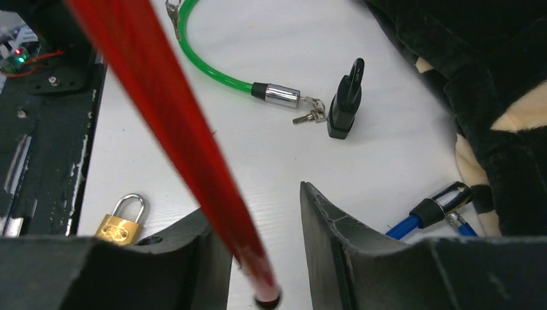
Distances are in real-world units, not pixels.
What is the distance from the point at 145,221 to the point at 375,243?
0.258m

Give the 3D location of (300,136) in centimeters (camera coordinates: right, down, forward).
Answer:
(3.3, -2.2, 32.3)

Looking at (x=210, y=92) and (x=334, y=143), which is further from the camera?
(x=210, y=92)

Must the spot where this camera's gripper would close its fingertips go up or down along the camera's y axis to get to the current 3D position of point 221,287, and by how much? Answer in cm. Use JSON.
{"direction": "down", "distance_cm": 2.9}

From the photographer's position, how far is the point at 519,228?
0.719 feet

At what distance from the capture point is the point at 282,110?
34.0 cm

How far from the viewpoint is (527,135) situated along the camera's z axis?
0.766ft

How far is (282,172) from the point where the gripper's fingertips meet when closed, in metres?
0.153

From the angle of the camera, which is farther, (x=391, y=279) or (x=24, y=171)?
(x=24, y=171)

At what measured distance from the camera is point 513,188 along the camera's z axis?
0.766 ft

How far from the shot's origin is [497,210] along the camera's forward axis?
24.1 centimetres

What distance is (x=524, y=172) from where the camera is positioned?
0.756ft

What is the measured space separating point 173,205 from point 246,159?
89mm

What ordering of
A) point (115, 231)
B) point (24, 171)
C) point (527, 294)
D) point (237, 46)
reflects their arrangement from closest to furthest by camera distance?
point (527, 294), point (115, 231), point (24, 171), point (237, 46)

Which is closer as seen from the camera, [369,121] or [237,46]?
[369,121]

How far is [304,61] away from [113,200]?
288 mm

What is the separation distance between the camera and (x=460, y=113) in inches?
10.86

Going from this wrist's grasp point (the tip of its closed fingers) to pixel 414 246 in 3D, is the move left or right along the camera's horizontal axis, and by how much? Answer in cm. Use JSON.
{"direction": "right", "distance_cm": 2.1}

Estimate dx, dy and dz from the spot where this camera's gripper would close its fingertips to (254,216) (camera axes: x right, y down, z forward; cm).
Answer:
(-1.6, 4.4, 12.9)

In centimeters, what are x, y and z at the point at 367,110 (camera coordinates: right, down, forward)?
(11.8, -5.6, 34.3)

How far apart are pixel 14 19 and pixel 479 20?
2.006 ft

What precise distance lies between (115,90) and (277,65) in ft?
0.697

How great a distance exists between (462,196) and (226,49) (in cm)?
33.5

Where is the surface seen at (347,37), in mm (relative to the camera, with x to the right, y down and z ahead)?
(109, -172, 404)

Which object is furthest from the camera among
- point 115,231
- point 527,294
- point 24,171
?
point 24,171

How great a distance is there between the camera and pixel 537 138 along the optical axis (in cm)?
22.8

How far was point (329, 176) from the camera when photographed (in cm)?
30.0
